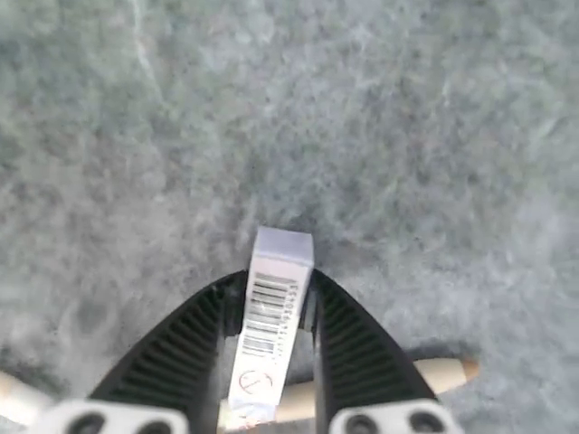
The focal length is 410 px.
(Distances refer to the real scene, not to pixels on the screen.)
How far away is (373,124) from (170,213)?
65 millimetres

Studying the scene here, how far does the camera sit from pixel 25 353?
0.482 ft

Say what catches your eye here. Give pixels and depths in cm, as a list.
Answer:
- white stick (282, 252): 11.0 cm
- wooden pencil (434, 371): 13.4 cm

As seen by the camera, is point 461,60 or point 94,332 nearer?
point 461,60

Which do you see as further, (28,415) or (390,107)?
(28,415)

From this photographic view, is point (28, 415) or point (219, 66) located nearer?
point (219, 66)

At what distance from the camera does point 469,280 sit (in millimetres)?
125

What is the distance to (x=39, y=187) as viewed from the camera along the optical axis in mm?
124

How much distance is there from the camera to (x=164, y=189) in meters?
0.121

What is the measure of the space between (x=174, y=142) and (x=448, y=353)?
109mm

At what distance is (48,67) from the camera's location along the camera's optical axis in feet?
0.365

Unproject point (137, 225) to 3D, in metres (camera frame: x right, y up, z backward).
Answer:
(-0.049, -0.003, -0.126)

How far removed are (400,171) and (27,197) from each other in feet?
0.368

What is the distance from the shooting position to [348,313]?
107mm

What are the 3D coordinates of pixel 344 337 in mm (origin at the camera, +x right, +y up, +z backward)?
(11, -30, -100)

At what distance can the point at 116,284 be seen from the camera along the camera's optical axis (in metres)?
0.134

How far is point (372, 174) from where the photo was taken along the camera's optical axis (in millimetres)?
115
